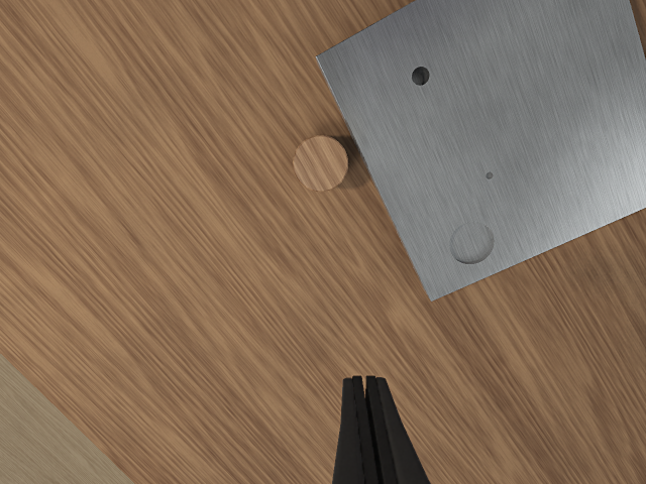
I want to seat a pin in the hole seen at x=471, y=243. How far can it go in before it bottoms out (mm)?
5
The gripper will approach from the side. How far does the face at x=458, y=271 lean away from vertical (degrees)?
90
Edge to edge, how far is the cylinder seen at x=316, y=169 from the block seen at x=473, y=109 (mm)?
8
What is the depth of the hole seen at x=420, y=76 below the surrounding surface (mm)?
16
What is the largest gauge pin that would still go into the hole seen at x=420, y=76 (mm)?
10
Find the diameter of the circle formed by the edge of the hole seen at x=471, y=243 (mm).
28
